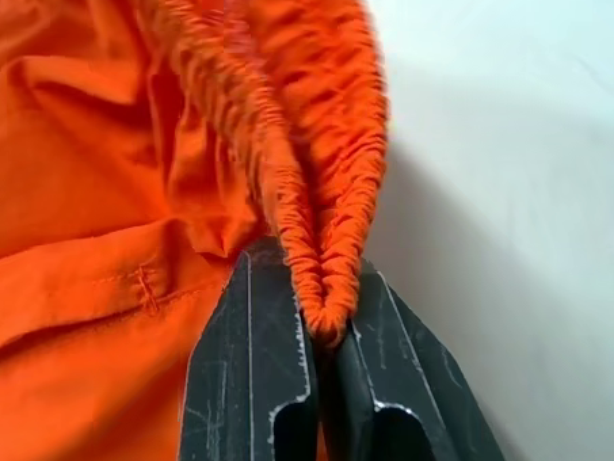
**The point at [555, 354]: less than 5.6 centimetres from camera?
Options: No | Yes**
No

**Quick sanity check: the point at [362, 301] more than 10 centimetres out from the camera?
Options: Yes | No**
No

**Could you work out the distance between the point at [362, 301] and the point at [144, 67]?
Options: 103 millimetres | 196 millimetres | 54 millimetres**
103 millimetres

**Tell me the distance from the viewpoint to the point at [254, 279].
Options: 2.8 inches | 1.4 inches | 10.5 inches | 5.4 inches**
2.8 inches

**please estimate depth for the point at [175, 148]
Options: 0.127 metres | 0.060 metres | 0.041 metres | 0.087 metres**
0.127 metres

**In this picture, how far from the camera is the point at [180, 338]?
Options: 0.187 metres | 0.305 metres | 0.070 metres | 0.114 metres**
0.114 metres

